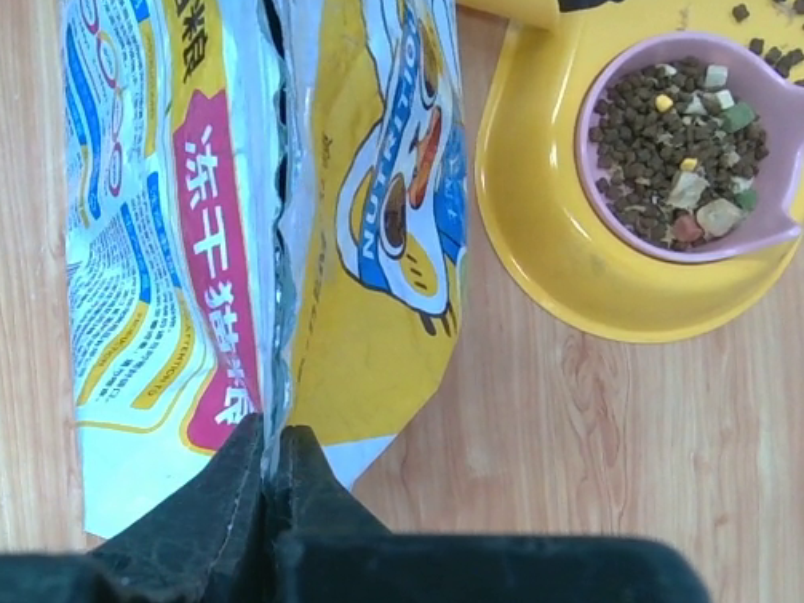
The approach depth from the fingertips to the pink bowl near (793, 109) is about 10.3 in.
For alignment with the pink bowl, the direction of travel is right.
